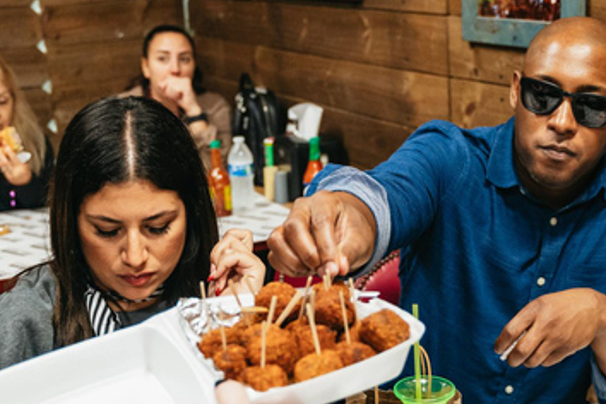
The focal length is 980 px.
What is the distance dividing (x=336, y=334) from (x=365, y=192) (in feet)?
1.99

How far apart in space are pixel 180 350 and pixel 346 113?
9.74ft

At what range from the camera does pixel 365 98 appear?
13.3ft

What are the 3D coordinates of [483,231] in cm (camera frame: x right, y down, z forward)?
(42, 7, 226)

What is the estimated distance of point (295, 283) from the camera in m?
3.22

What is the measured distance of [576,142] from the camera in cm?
208

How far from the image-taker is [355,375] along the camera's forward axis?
1233 mm

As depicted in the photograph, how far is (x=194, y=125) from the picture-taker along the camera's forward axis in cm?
462

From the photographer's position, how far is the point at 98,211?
198 centimetres

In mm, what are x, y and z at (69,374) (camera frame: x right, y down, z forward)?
(-317, 235, 1344)

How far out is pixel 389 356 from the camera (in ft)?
4.17

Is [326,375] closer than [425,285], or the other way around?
[326,375]

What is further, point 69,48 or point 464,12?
point 69,48

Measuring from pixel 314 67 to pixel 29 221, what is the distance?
1410mm

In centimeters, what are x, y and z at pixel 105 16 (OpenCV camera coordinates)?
(-108, -102, 551)

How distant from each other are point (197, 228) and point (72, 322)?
0.34 metres

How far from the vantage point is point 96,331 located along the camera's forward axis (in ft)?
6.42

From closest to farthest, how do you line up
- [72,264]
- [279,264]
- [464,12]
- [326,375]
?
[326,375], [279,264], [72,264], [464,12]

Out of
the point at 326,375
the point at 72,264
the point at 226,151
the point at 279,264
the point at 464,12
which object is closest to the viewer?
the point at 326,375

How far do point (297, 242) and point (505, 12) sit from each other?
5.57 feet

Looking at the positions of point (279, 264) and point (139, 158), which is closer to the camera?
point (279, 264)

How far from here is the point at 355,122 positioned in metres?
4.16

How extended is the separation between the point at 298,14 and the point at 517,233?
250 centimetres
